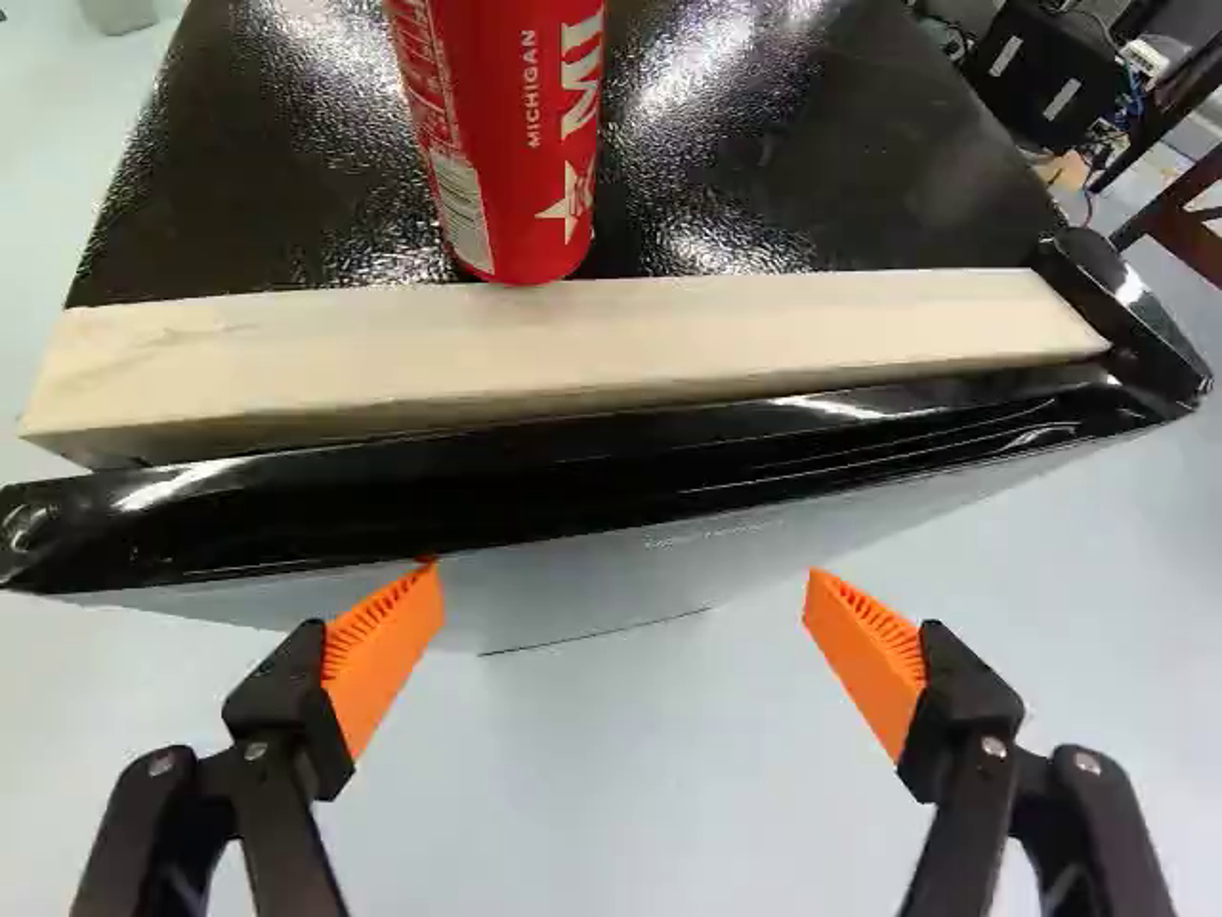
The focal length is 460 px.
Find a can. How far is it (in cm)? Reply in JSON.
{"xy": [499, 144], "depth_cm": 13.2}
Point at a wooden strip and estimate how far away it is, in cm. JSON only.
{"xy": [571, 339], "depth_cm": 17.5}
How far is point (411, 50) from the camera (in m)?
0.116
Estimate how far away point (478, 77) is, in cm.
11.6
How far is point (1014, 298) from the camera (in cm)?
21.8
